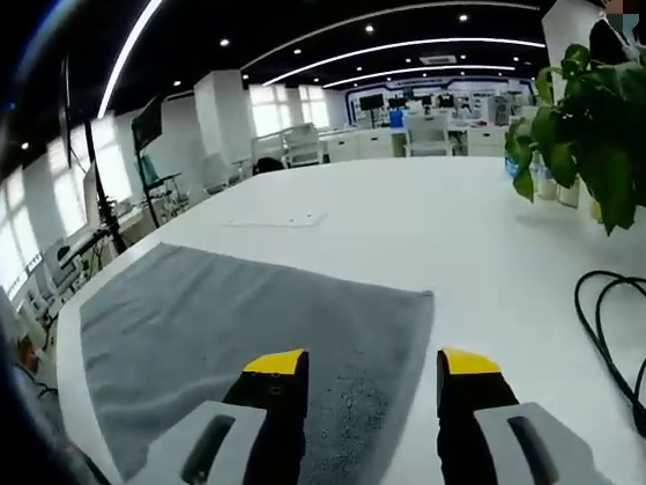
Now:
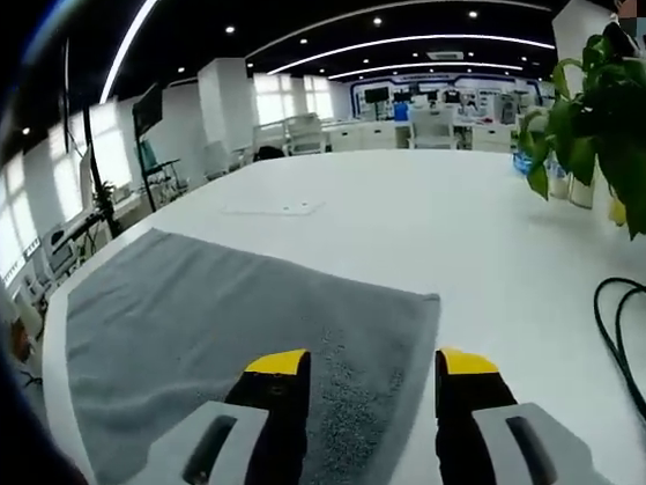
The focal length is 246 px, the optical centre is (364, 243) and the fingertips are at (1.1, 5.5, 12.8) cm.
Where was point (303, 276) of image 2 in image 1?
[313, 282]
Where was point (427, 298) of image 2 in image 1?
[422, 294]
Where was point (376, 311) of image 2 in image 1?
[378, 311]
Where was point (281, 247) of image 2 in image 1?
[287, 255]
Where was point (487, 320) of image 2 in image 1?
[475, 314]
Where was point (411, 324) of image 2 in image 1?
[408, 322]
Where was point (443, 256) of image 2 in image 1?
[436, 259]
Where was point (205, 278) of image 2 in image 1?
[221, 288]
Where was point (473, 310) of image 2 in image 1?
[463, 306]
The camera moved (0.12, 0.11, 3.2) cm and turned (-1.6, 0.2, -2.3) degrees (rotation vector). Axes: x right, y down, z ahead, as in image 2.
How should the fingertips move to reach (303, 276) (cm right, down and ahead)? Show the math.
Same point in image 1: (313, 282)
Lens distortion: small
With the camera's turn undone = (313, 282) rotated by (1.6, -0.2, 2.3) degrees = (311, 273)
Shift in x = 311 - 303 = 8 px, too small to triangulate
Estimated depth: about 24.7 cm
Right of the camera: about -6.3 cm
Down from the camera: about 3.4 cm
Offset = (right, down, depth) - fingertips = (-6.3, 3.4, 24.7) - (1.1, 5.5, 12.8) = (-7.4, -2.1, 11.9) cm
Between the fingers? no
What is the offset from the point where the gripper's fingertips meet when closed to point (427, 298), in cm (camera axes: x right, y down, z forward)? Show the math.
Same point in image 1: (422, 294)
Lens distortion: small
With the camera's turn undone = (422, 294) rotated by (1.6, -0.2, 2.3) degrees = (419, 289)
Shift in y = 289 - 298 = -9 px, too small to triangulate
Estimated depth: about 20.0 cm
Right of the camera: about 5.4 cm
Down from the camera: about 4.6 cm
Offset = (right, down, depth) - fingertips = (5.4, 4.6, 20.0) - (1.1, 5.5, 12.8) = (4.3, -0.9, 7.2) cm
Between the fingers? no
